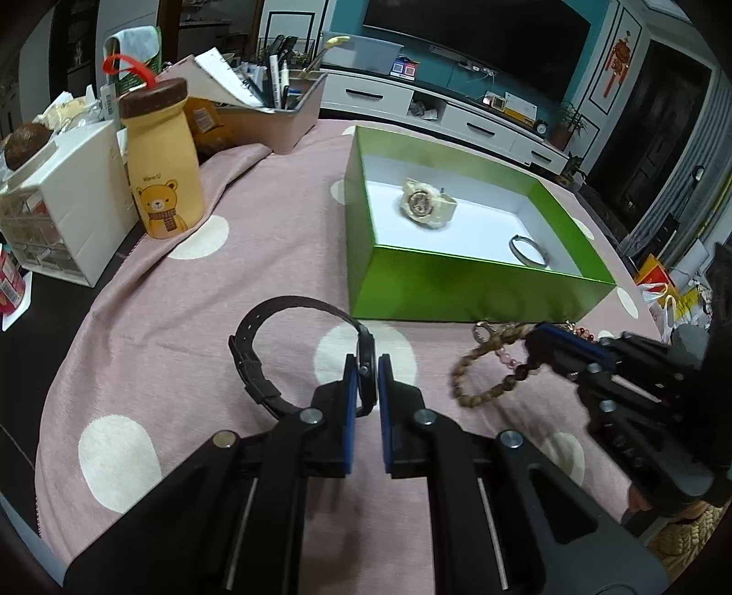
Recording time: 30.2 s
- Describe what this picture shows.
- Black gripper jaws are in front of a dark watch or band on a dotted cloth, with an open green box, bracelets, a bear bottle and a living room with a TV behind.
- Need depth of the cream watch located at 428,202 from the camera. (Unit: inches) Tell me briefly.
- 11.0in from the camera.
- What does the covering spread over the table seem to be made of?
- It seems to be made of soft fabric.
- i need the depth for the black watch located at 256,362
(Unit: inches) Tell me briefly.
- I'd say 4.8in.
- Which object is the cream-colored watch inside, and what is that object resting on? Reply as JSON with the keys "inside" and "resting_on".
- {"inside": "green box", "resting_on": "pink cloth with white dots"}
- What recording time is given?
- The recording time given is 30.2 s.
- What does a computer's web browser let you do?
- View websites
